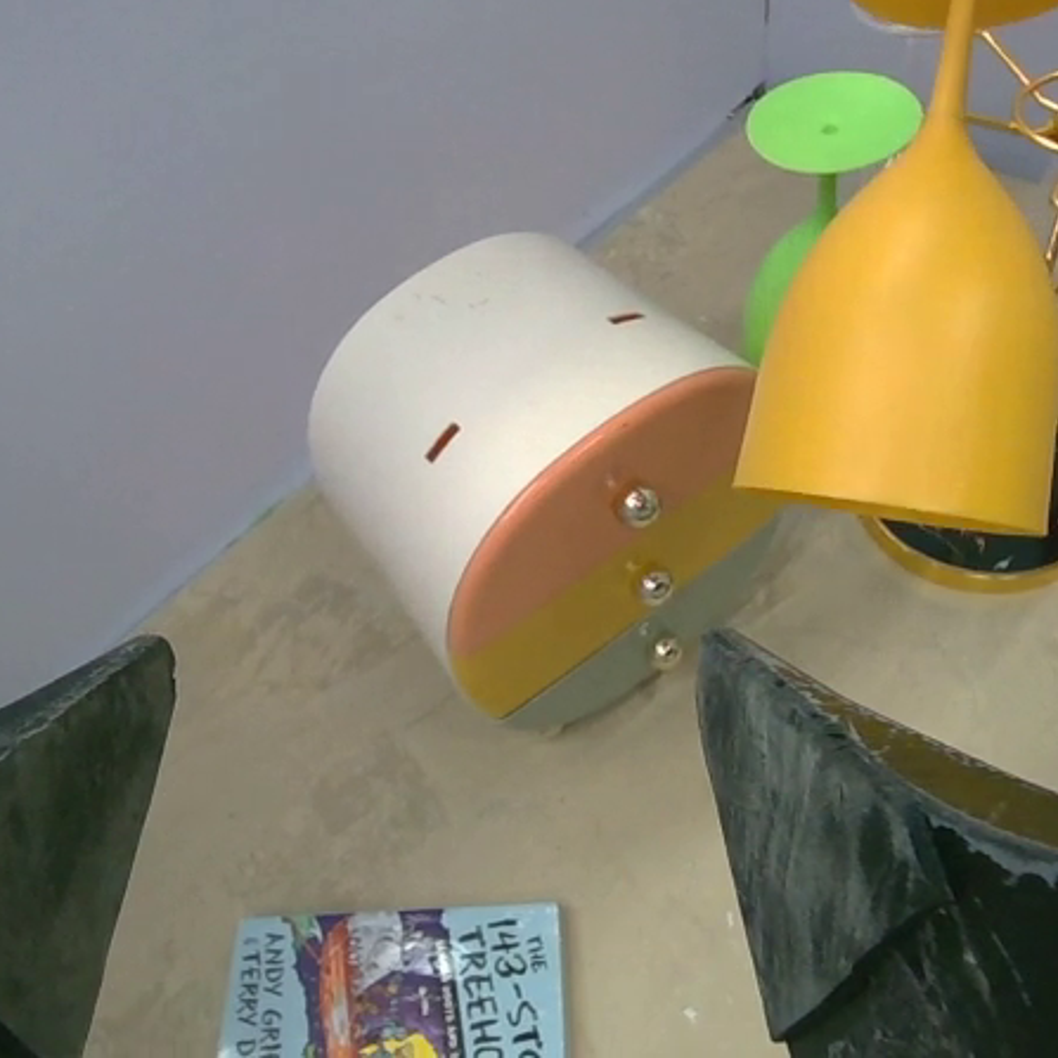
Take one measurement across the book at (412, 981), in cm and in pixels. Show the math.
Actual size ≈ 19.6 cm
Edge pixels: (230, 981), (562, 981)
Size in the image = 562 - 230 = 332 px
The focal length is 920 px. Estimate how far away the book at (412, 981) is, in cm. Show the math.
Distance = focal length · actual size / size in the image = 920 · 19.6 / 332 = 54.3 cm
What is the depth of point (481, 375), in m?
0.456
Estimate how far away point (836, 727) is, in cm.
9.8
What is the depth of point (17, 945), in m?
0.096
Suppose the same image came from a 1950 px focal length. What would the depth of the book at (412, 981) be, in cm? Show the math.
Distance = focal length · actual size / size in the image = 1950 · 19.6 / 332 = 115.1 cm
